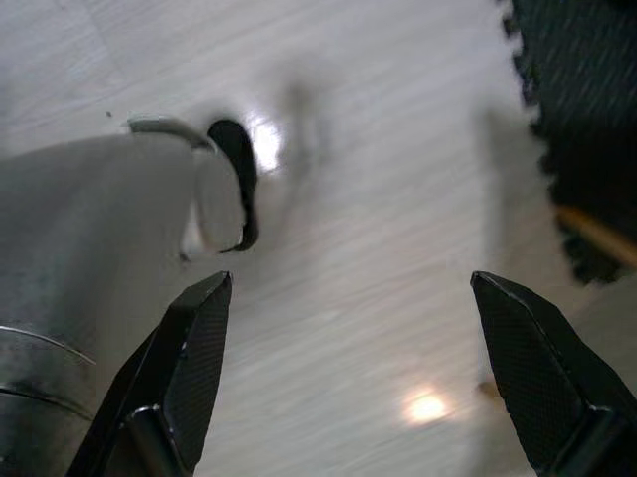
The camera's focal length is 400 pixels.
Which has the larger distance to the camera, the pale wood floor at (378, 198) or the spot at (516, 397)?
Probably the pale wood floor at (378, 198).
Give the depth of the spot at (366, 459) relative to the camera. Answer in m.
0.832 m, roughly.
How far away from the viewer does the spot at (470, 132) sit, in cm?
Around 62.0 cm.
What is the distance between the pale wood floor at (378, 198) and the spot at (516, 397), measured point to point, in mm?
Close to 556 mm.
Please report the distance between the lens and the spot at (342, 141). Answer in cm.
About 60.7 cm.
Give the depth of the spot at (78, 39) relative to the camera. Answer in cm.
About 53.1 cm from the camera.
